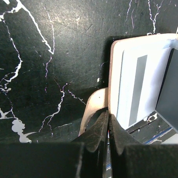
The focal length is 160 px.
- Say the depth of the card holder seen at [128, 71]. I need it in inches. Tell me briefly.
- Estimated at 5 in.
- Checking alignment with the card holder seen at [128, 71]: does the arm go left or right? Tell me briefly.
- Should be right.
